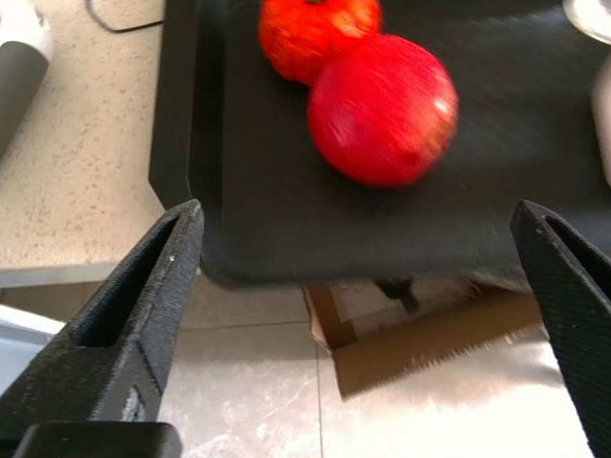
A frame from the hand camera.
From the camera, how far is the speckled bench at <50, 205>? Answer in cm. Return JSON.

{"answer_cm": 33.9}

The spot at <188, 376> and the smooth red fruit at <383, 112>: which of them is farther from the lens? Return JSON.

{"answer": "spot at <188, 376>"}

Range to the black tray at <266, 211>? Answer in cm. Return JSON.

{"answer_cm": 30.2}

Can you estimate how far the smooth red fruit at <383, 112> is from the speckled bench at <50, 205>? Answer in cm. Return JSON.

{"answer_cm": 25.4}

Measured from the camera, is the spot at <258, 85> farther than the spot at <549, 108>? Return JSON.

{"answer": true}

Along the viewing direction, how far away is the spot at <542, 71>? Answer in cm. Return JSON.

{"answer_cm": 30.6}

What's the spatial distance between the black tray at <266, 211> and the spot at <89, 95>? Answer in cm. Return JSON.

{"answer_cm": 19.6}

